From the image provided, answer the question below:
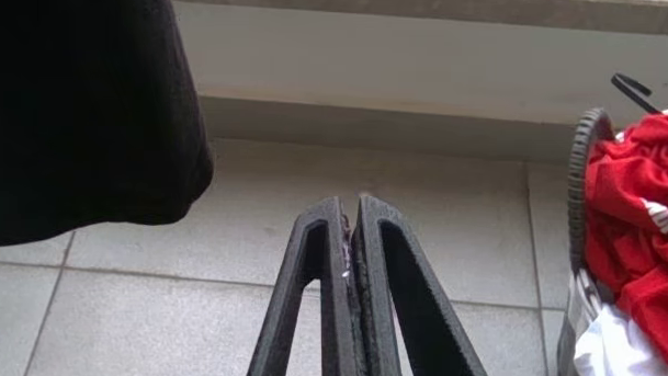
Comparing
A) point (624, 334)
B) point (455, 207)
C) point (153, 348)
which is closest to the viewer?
point (624, 334)

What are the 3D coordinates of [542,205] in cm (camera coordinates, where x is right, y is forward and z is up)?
(27.1, 96.7, -2.4)

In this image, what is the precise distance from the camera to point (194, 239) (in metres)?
0.898

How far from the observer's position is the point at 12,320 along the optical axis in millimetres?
809

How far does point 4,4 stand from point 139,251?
2.302 feet

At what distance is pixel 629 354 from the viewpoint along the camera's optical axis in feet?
1.502

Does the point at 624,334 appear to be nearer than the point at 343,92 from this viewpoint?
Yes

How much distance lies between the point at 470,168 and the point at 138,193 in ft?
2.474

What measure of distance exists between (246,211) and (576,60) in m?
0.437

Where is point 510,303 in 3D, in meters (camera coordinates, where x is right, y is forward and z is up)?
(0.209, 0.869, -0.139)

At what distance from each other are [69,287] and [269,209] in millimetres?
268

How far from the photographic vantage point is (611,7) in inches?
31.81

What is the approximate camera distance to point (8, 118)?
256 millimetres

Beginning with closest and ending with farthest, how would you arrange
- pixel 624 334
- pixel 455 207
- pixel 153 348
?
pixel 624 334 < pixel 153 348 < pixel 455 207

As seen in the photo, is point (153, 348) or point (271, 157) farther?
point (271, 157)

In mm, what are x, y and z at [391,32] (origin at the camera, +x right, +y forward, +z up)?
(62, 849, 178)

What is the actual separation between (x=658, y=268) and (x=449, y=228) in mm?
467

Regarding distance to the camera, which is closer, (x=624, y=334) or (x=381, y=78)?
(x=624, y=334)

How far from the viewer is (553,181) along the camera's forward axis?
991 mm

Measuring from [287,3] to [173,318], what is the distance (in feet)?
1.262

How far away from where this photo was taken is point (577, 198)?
0.505m

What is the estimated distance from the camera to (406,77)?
0.905 m

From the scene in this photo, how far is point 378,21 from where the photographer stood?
0.838 metres
